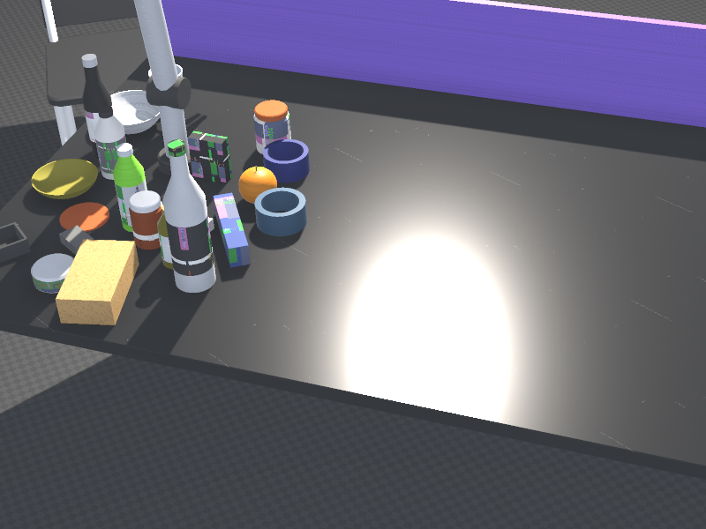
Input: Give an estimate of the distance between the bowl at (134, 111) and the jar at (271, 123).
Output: 39 cm.
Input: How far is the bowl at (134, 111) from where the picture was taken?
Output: 275 cm.
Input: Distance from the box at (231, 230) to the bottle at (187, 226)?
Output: 18 cm.
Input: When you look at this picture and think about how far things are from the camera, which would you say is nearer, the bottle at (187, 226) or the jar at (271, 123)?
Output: The bottle.
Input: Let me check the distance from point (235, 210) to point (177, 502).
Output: 94 cm.
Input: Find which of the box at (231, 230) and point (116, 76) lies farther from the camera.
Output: Point (116, 76).
